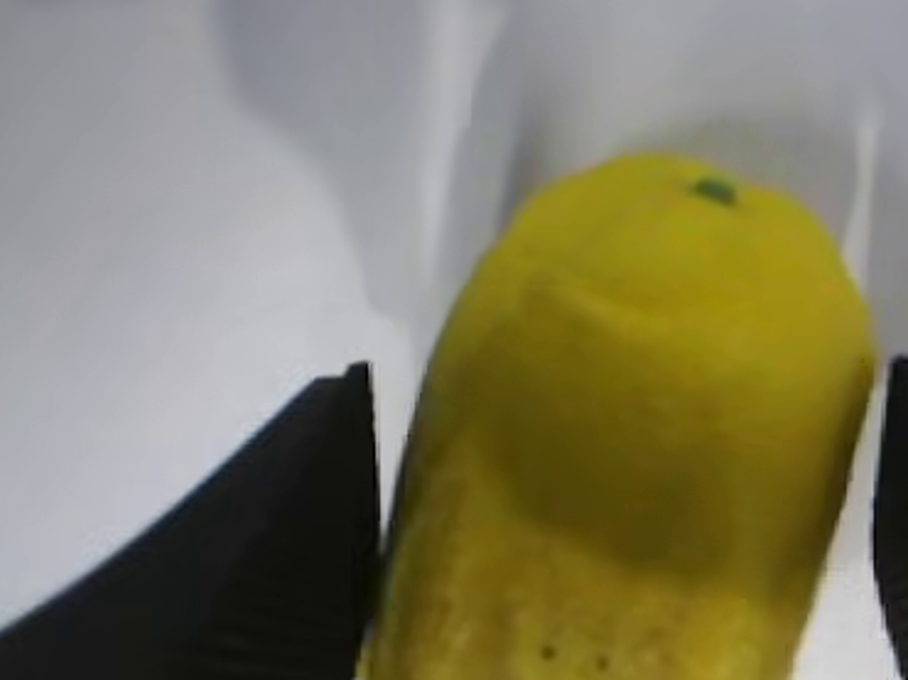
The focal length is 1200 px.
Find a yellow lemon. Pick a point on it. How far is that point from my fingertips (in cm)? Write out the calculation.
Where the fingertips would meet: at (621, 453), depth ~ 12.1 cm
Yellow lemon: at (617, 494), depth ~ 10.6 cm
Ahead = object depth - fingertip depth = 10.6 - 12.1 = -1.5 cm
Right of the fingertips ~ 0.0 cm
Down from the fingertips ~ 0.0 cm
Distance = sqrt(ahead**2 + right**2 + down**2) = sqrt((-1.5)**2 + 0.0**2 + 0.0**2) = 1.5 cm
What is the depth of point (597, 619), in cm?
10.7
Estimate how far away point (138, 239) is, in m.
0.149
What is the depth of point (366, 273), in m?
0.146
